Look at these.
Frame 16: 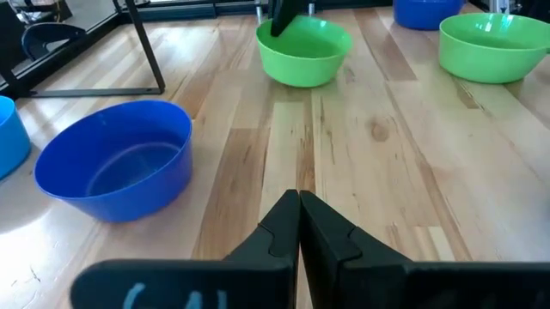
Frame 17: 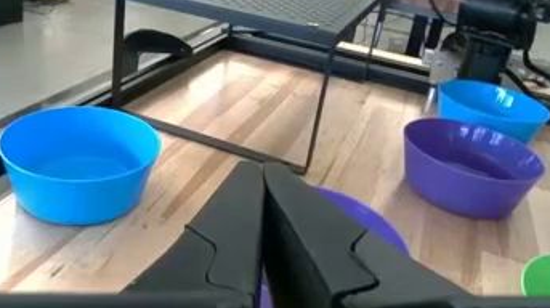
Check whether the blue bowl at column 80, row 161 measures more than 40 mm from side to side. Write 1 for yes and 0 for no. 1
